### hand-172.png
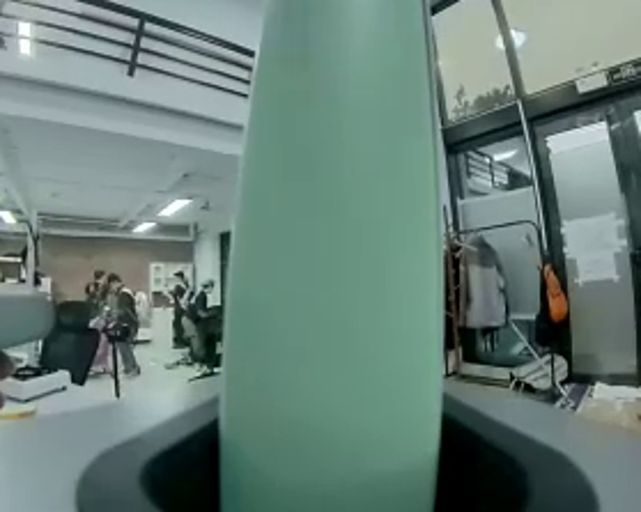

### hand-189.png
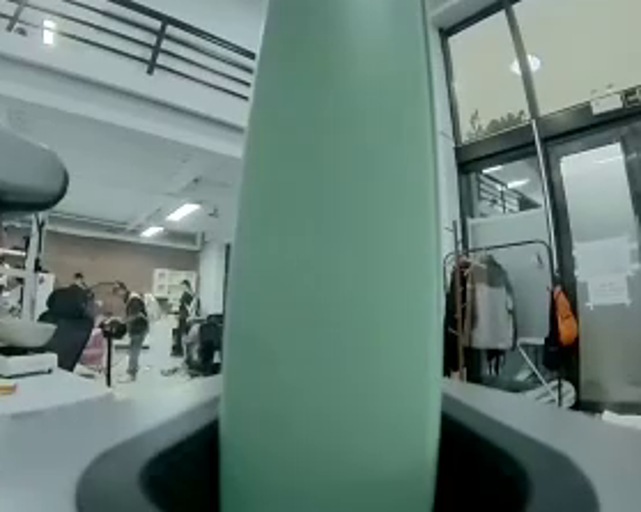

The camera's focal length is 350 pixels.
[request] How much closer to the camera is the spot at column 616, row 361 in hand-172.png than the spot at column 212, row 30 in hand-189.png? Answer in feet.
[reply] 2.9 feet
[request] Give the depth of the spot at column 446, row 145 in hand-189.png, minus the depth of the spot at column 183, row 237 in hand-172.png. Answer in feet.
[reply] -11.3 feet
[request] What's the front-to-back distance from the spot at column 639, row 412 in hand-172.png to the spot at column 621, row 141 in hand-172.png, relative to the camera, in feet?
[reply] 1.2 feet
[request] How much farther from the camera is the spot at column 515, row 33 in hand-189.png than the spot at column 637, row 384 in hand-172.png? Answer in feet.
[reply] 2.7 feet
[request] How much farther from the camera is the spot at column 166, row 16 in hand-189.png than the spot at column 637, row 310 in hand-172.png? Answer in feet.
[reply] 1.8 feet
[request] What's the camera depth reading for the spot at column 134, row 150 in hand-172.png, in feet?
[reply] 9.2 feet
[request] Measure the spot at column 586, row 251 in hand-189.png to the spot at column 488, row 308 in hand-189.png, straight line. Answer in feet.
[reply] 3.2 feet
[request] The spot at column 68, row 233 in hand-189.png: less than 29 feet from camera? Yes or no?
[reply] yes
